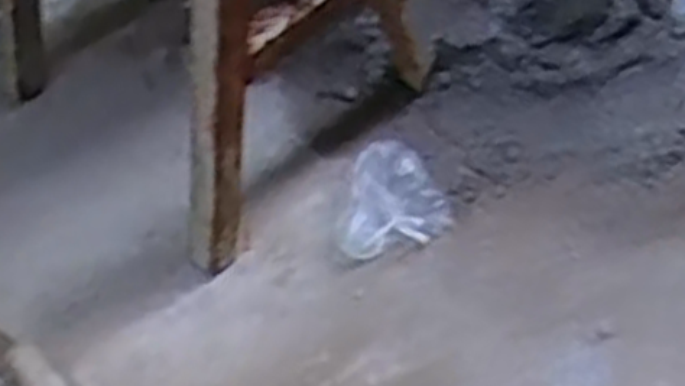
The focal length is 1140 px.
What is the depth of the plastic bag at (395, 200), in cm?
168.6
